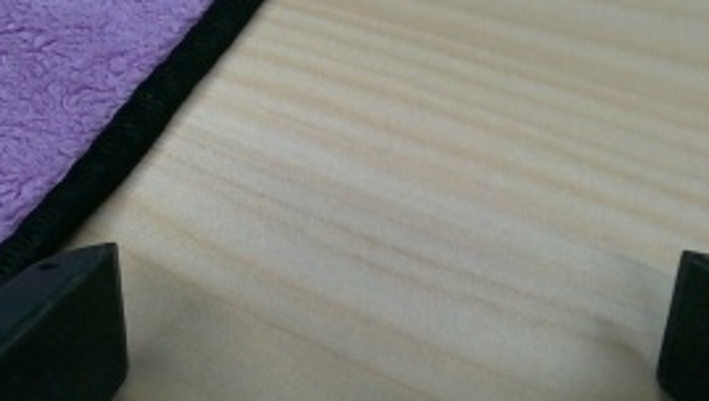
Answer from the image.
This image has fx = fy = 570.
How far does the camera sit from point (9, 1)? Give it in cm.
13.7
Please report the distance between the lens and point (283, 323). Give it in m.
0.100
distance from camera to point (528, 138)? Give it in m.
0.122
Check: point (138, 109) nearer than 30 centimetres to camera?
Yep.
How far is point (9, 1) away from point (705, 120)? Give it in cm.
16.2
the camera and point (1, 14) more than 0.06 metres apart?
Yep.
